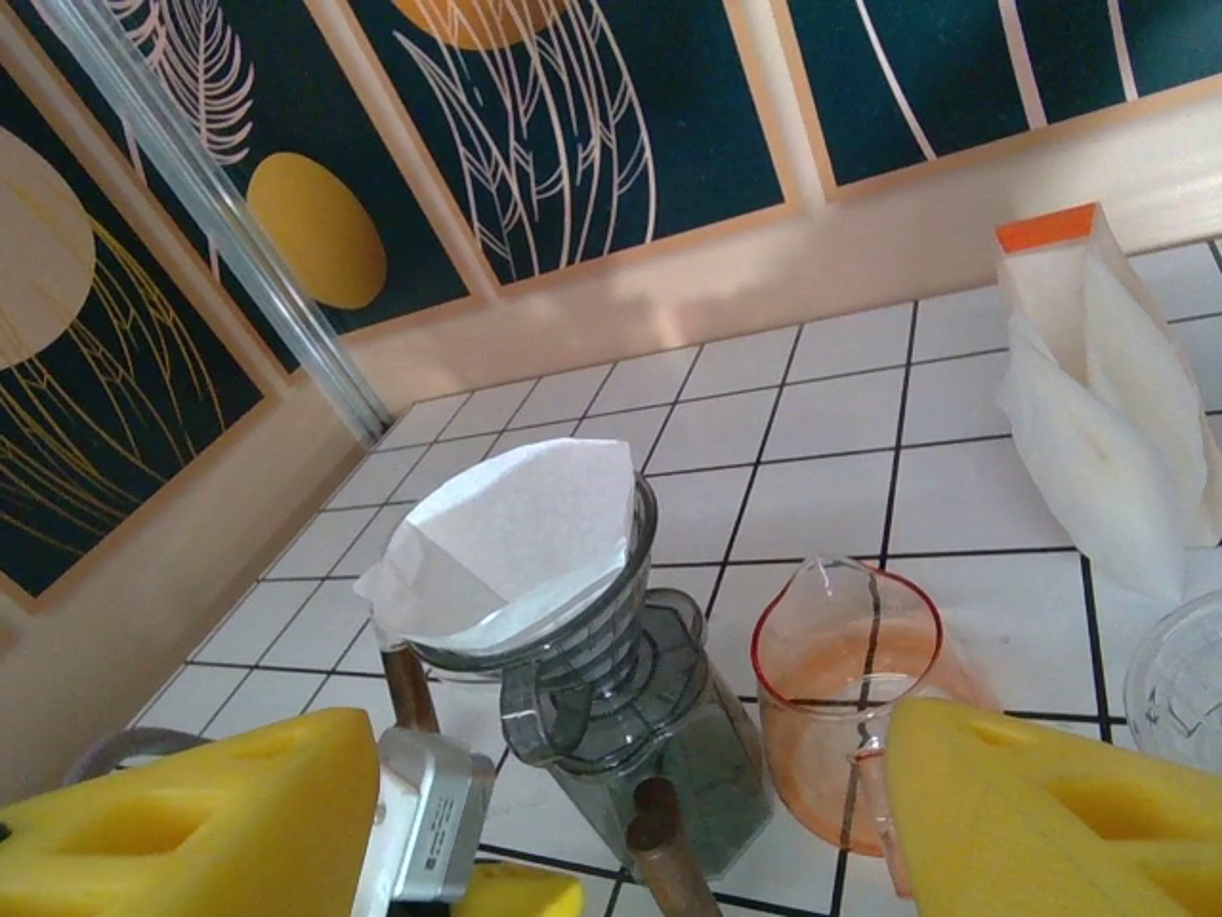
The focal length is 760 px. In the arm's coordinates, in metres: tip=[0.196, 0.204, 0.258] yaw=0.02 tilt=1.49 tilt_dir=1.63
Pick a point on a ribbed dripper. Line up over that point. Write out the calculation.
Ribbed dripper: pixel (608, 608)
Where the gripper would land: below the image
Offset right in the image: about -0.042 m
Offset up in the image: about 0.124 m
Image right, in the arm's axes = (cos(yaw), sin(yaw)) = (cos(0.02), sin(0.02)) = (1.000, 0.020)
Image up, in the arm's axes = (-sin(yaw), cos(yaw)) = (-0.020, 1.000)
Move = offset right * image right + offset up * image up = -0.042 * (1.000, 0.020) + 0.124 * (-0.020, 1.000) = (-0.044, 0.123) m
New position = tip + move = (0.196, 0.204) + (-0.044, 0.123) = (0.152, 0.327) m
Length of the move = sqrt((-0.044)^2 + 0.123^2) = 0.131 m
Lined up before the move (within 0.02 m)? 0.131 >= 0.02, so no
